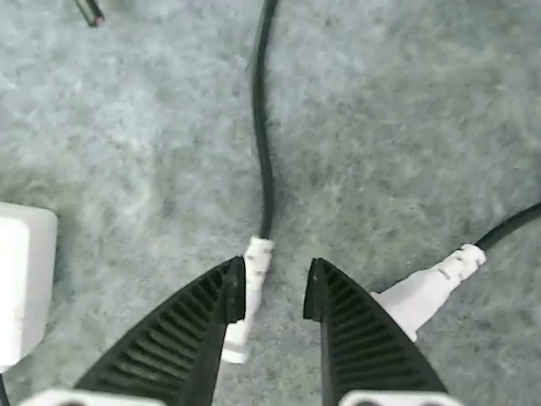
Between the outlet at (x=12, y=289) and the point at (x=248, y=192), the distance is 7.8 centimetres.
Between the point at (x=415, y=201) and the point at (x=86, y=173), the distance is 10.9 centimetres.
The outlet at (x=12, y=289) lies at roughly 12.6 centimetres from the camera.
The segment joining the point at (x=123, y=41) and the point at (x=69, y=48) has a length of 1.7 centimetres.
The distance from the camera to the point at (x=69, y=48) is 12.9 centimetres.
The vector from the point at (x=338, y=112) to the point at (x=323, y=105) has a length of 0.5 centimetres.
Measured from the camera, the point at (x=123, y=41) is 12.8 centimetres away.
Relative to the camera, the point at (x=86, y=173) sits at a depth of 13.6 centimetres.
